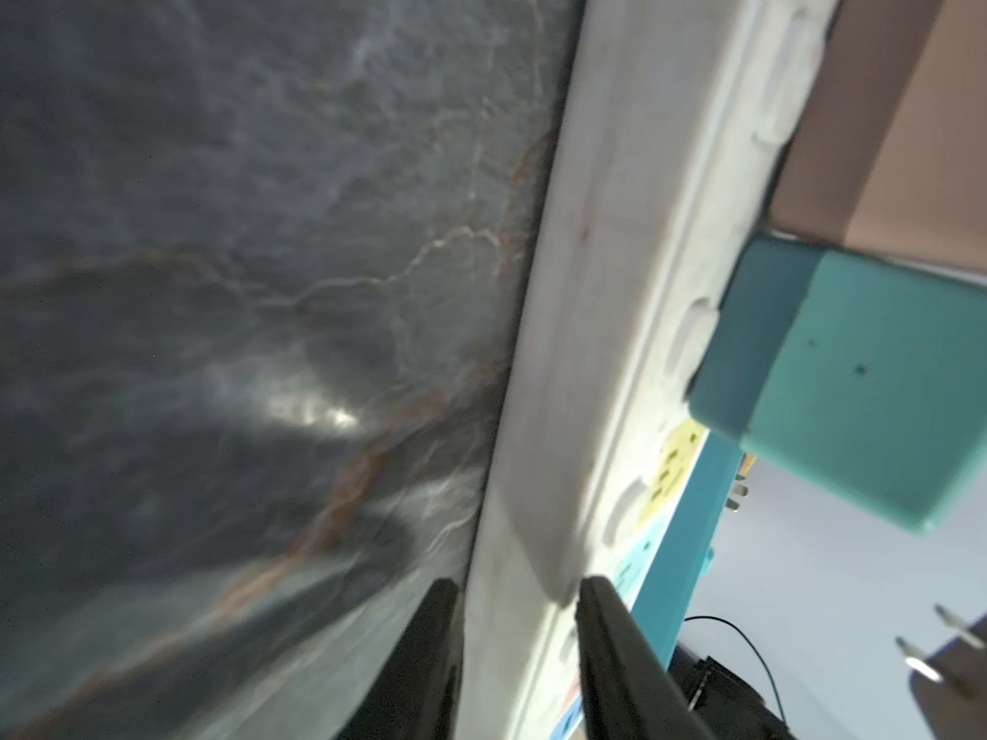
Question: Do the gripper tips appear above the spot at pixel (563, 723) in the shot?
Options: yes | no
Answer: yes

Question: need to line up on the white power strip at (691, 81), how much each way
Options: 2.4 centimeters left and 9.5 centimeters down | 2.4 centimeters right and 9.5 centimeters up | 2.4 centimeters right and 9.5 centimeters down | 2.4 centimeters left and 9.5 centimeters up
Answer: 2.4 centimeters right and 9.5 centimeters up

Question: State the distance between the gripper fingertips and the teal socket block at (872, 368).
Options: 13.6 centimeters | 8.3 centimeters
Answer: 8.3 centimeters

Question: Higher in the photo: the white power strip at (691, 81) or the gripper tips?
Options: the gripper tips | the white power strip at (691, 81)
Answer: the white power strip at (691, 81)

